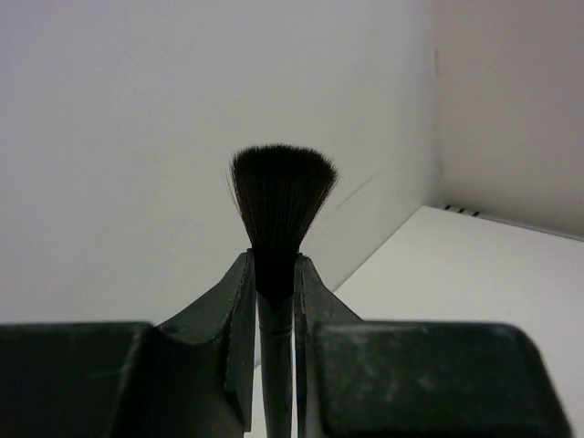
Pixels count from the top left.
Query: Depth of the spot at pixel 240,404 from the viewer (centimeters)? Answer in JSON.
Result: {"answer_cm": 8.3}
Query: Roughly how far is the spot at pixel 240,404 from the spot at pixel 266,42 in the actual scene (centimeters)? Answer in JSON.
Result: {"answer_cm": 39.5}
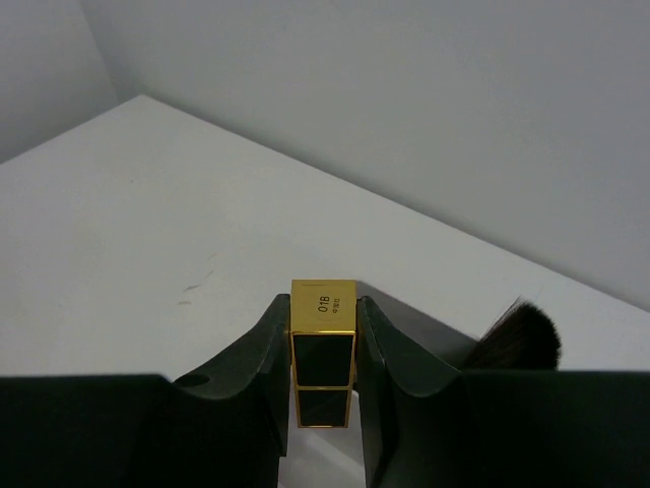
Query: Depth of the spot at pixel 294,111 from the viewer (centimeters)? Answer in JSON.
Result: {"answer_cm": 47.6}
Query: Roughly how far is the spot at pixel 563,102 from the spot at pixel 395,368 in the actual scene (centimeters)? Answer in JSON.
Result: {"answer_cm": 30.3}
